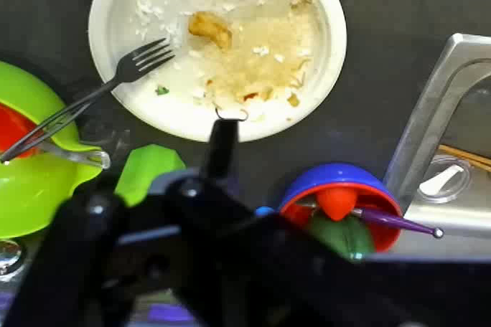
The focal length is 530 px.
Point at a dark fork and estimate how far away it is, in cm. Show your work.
Pixel: (95, 96)
Endpoints: (12, 144), (169, 43)
Size in pixels = √((169 - 12)² + (144 - 43)²) = 187 px
Real size ≈ 15.3 cm
Depth = focal length · real size / size in pixels = 530 · 15.3 / 187 = 43.4 cm
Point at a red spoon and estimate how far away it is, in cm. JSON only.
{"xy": [1, 125], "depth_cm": 49.6}
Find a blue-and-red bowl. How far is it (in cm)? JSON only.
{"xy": [331, 175], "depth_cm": 55.5}
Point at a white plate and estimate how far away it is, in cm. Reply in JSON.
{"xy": [274, 36], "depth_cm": 48.1}
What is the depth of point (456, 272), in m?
0.093
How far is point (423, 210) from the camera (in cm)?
80.2
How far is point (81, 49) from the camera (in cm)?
48.5
